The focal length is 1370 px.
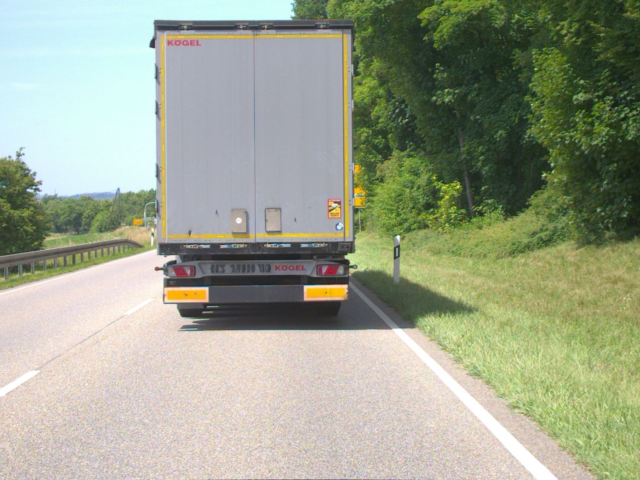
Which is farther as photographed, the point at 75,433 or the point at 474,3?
the point at 474,3

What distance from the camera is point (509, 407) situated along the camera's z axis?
10.9 m

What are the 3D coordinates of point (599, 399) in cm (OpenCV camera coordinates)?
(215, 122, 1059)

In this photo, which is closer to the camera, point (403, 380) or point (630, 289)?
point (403, 380)

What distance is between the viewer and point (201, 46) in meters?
16.9

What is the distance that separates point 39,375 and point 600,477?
261 inches

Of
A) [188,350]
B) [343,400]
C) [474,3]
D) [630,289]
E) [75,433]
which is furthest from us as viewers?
[474,3]

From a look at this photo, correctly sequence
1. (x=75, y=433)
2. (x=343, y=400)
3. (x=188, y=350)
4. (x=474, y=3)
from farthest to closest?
1. (x=474, y=3)
2. (x=188, y=350)
3. (x=343, y=400)
4. (x=75, y=433)

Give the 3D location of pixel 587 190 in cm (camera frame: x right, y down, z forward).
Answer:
(725, -134, 3727)

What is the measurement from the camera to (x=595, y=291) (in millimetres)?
26390

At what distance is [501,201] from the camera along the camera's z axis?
2046 inches

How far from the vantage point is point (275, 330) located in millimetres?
17817

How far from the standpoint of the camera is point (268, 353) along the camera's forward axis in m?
15.0

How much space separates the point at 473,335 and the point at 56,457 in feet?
26.0

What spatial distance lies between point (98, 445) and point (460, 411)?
9.92 ft

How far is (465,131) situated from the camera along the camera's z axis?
181 feet

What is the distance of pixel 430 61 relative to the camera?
5358 centimetres

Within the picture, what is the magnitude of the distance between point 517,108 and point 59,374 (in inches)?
1498

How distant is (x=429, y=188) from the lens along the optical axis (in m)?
61.2

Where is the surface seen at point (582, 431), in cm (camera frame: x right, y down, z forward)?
(175, 127, 919)

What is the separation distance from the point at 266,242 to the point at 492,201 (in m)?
37.8

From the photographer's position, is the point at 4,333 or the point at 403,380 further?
the point at 4,333

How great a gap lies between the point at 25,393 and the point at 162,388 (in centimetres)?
117
